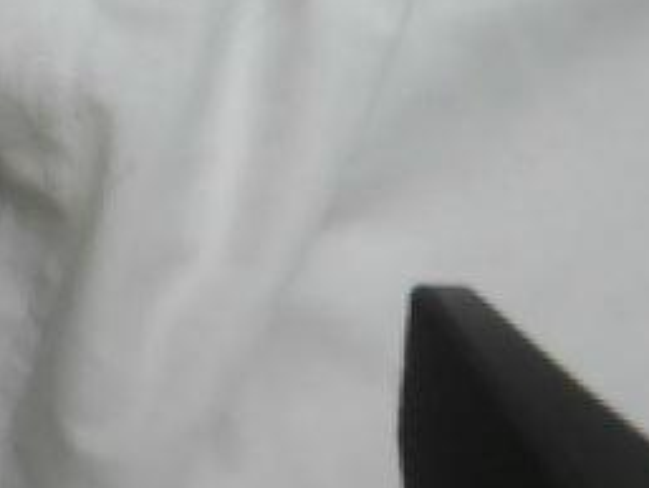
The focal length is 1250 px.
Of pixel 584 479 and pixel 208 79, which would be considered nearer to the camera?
pixel 584 479

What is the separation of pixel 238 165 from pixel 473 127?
55 millimetres

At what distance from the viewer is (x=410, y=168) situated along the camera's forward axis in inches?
11.08

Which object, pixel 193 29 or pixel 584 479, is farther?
pixel 193 29

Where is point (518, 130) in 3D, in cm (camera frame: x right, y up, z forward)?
(4.3, 2.6, 28.5)

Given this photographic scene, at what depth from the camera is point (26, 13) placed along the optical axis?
0.244 meters

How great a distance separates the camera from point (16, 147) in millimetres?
252

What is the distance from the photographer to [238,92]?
10.26 inches

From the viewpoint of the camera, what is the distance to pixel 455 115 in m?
0.281

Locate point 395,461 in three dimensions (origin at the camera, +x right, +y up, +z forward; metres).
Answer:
(0.015, -0.047, 0.293)

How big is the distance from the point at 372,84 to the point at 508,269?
0.178ft

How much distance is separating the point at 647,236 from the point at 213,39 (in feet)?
0.359

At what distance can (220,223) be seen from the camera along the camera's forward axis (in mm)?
260

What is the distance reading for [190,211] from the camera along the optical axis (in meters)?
0.254

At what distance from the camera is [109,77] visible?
0.245 m

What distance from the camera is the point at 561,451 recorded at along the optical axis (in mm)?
93

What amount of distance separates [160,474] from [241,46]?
8.9 cm

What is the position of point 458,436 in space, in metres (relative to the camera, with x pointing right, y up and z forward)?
(0.010, -0.015, 0.108)

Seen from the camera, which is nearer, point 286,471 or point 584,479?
point 584,479

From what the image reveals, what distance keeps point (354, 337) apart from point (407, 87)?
57 mm

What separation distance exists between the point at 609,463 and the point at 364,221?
19.1 cm
